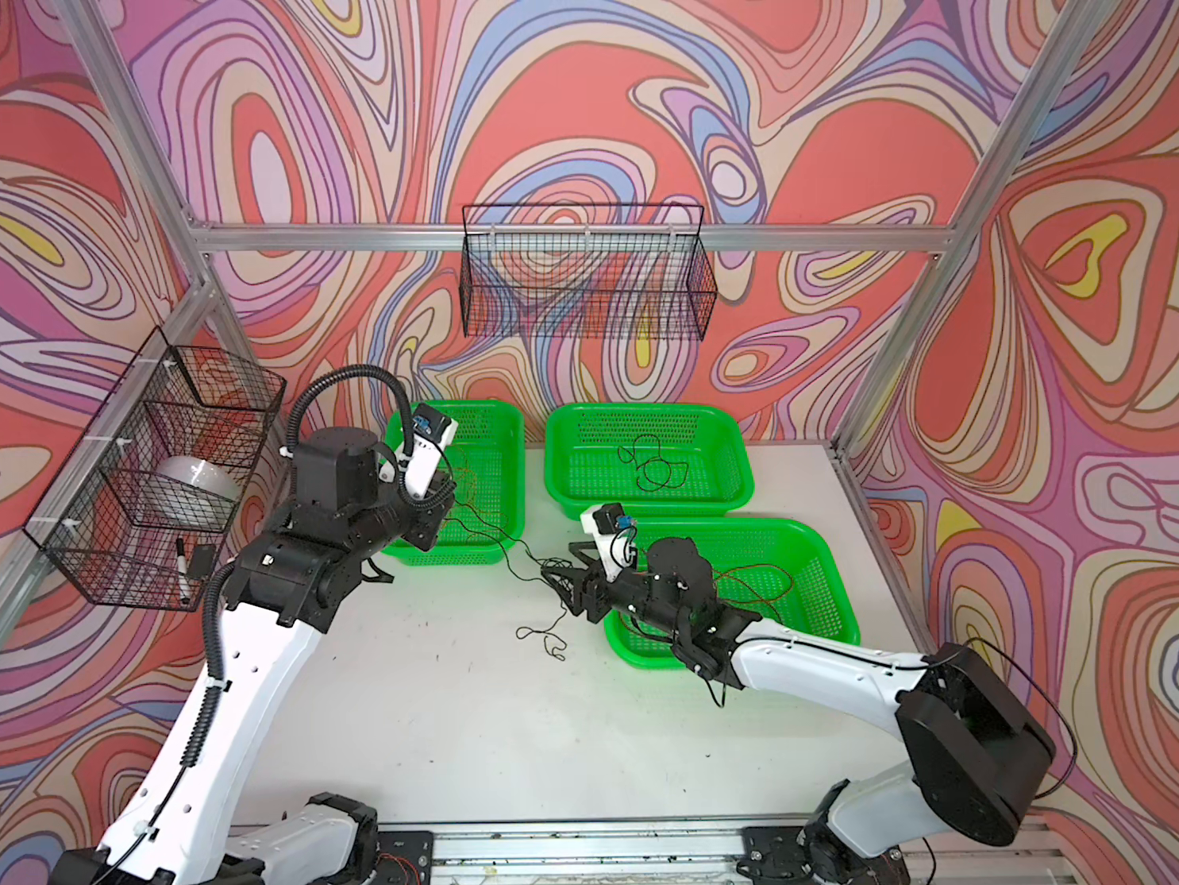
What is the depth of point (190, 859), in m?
0.371
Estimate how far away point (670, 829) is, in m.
0.783
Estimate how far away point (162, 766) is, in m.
0.391
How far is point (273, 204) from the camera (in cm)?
89.8
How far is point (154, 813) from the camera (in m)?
0.377
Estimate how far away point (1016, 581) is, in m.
0.819
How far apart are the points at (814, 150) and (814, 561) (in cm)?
62.8
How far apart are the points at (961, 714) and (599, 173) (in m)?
0.834
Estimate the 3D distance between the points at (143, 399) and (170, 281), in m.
0.248
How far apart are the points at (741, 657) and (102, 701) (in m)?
0.780
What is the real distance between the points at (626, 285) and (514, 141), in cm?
29.7
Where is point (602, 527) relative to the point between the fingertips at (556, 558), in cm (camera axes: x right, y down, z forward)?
5.2, -4.6, -10.0
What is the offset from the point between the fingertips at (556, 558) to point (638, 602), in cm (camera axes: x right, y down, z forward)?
9.8, 4.5, -9.7
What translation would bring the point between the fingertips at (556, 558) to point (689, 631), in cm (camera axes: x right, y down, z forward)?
14.4, 6.6, -15.9
